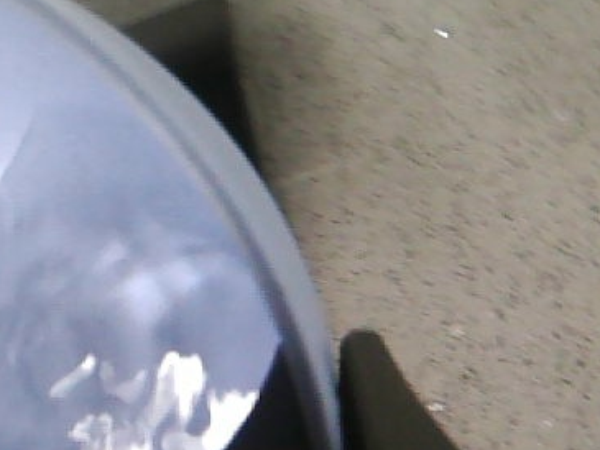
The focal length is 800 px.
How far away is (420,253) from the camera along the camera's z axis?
0.33m

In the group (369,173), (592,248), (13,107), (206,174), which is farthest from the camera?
(369,173)

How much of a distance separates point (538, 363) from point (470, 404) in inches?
1.20

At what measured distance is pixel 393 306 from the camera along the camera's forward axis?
0.33 metres

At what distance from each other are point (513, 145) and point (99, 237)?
21.6 centimetres

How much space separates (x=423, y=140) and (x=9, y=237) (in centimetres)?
21.4

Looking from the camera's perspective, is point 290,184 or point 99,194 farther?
point 290,184

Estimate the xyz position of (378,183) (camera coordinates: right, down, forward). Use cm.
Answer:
(3.4, -1.8, 34.4)

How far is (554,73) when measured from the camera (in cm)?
32.4

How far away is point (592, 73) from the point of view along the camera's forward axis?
319mm

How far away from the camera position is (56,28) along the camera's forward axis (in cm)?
11.7

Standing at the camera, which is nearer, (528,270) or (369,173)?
(528,270)

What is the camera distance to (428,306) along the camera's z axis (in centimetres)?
32.7

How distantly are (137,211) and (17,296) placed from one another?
0.04m

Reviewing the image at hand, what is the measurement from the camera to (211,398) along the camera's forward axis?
0.14 meters

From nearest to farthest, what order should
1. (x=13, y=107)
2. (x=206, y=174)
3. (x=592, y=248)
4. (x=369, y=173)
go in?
(x=206, y=174) < (x=13, y=107) < (x=592, y=248) < (x=369, y=173)

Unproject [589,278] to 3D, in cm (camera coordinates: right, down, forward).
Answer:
(11.1, 2.0, 30.6)

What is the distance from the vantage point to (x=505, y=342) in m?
0.31

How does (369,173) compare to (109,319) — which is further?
(369,173)

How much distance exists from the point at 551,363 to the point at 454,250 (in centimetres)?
5.7

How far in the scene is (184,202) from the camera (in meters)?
0.14

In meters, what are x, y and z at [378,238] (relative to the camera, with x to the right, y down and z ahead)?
(0.033, 0.006, 0.340)

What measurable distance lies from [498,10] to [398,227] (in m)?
0.10
